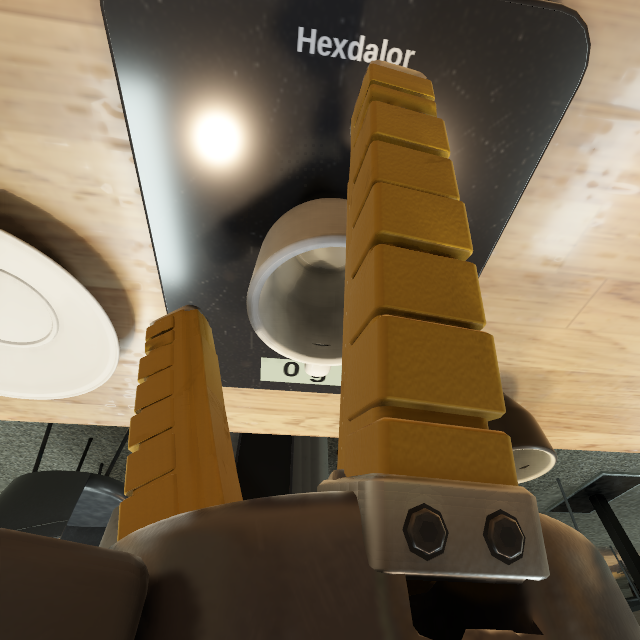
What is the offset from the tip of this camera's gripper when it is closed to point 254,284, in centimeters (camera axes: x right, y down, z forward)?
(-2.5, 0.2, -2.1)

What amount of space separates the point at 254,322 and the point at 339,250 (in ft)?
0.20

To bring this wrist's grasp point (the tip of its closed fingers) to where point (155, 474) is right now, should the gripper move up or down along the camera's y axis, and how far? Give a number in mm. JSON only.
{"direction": "down", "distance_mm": 53}

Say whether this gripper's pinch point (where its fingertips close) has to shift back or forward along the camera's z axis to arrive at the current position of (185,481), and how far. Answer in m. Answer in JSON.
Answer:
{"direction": "back", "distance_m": 0.055}

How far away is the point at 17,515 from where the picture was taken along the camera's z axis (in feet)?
4.23

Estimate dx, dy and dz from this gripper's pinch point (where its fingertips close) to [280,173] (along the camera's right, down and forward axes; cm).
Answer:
(-1.9, -4.8, 1.0)

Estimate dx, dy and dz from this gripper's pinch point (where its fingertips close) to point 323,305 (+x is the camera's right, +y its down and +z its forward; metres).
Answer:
(-0.001, 0.007, 0.028)

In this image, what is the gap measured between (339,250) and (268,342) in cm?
5.9

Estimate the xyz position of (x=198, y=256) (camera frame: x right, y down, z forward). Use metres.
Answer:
(-0.061, -0.032, 0.178)

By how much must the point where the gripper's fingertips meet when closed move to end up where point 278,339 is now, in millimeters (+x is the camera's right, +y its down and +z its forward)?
(-19, 22, 1)

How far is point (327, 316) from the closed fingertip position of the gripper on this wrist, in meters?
0.03

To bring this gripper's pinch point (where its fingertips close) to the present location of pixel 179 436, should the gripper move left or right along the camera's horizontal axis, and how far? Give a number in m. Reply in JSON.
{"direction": "left", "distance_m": 0.041}

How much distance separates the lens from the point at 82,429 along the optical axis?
2.00 metres

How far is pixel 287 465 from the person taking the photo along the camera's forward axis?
2.646ft

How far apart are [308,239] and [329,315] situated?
0.200 feet

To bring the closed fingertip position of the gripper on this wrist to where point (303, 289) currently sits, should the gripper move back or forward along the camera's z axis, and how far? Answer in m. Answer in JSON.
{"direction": "forward", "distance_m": 0.028}

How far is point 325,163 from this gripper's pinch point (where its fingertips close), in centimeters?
5.2

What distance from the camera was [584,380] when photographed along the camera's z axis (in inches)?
11.07

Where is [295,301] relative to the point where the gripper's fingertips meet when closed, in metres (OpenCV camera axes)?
(-0.014, 0.005, 0.024)

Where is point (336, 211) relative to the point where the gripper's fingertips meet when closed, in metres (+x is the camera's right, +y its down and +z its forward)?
(0.003, -0.023, -0.018)
